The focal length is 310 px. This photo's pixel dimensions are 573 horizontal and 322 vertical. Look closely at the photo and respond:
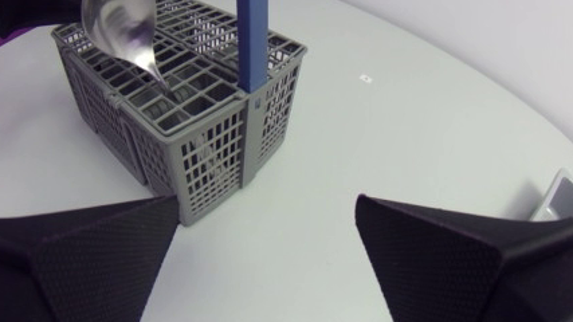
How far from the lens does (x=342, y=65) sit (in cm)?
45.5

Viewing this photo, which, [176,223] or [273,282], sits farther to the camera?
[273,282]

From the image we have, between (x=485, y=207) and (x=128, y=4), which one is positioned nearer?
(x=128, y=4)

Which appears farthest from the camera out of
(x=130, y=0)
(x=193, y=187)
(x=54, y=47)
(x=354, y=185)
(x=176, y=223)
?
(x=54, y=47)

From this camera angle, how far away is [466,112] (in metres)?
0.428

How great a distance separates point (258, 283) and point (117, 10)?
0.217 meters

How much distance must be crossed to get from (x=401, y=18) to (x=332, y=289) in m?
0.599

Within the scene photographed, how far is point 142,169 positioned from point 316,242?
6.52 inches

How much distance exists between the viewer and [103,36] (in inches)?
5.06

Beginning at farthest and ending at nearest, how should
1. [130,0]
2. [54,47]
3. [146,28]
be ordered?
[54,47]
[146,28]
[130,0]

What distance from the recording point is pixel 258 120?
0.225 m

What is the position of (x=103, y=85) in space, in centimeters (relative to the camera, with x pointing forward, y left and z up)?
(18.0, 12.7, 5.0)

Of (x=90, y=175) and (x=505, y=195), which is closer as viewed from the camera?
(x=90, y=175)

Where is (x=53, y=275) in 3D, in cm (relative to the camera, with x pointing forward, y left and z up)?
(3.9, 4.0, -2.2)

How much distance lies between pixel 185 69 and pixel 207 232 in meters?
0.139

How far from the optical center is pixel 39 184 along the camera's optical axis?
0.246 metres

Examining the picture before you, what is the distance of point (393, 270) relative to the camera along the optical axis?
8.1 centimetres

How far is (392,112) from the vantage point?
15.63 inches

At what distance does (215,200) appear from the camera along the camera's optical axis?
25.8cm

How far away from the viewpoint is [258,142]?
0.253 metres

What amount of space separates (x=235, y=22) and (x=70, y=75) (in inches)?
7.27

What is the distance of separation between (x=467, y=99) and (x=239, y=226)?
1.407 feet

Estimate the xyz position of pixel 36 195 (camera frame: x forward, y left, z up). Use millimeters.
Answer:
(237, 256, -45)
